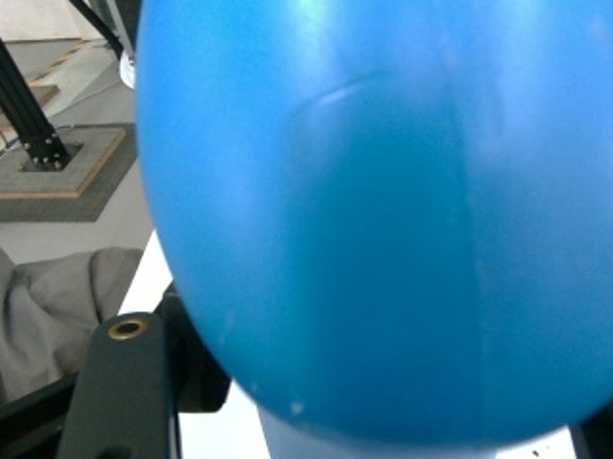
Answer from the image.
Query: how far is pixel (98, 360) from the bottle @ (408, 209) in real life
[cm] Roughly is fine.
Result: 6 cm
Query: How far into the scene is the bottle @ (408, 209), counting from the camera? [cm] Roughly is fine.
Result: 5 cm
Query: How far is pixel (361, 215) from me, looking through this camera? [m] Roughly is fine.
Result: 0.05 m
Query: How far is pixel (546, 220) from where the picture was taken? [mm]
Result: 47 mm
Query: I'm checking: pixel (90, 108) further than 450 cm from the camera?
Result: No
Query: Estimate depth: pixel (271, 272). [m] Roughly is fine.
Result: 0.05 m
